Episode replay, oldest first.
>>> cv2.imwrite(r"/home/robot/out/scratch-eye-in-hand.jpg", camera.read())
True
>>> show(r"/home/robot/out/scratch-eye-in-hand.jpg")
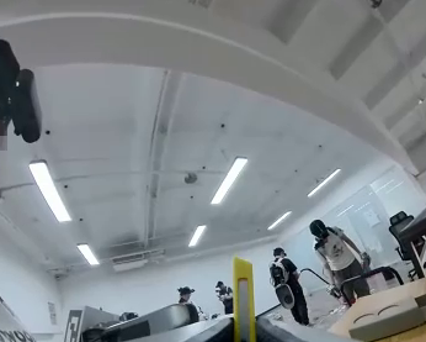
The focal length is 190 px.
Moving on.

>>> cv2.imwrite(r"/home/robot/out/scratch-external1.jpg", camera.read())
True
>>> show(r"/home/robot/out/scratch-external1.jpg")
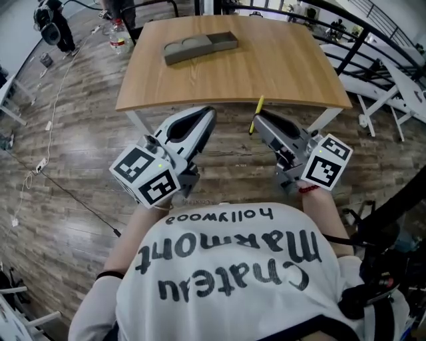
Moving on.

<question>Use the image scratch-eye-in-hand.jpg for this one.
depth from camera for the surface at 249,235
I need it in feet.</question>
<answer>20.6</answer>
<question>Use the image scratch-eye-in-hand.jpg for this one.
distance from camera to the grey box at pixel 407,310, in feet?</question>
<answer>0.8</answer>
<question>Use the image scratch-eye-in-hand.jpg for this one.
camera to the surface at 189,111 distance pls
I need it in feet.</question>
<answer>9.6</answer>
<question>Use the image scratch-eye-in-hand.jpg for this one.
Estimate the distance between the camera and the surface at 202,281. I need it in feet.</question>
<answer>16.3</answer>
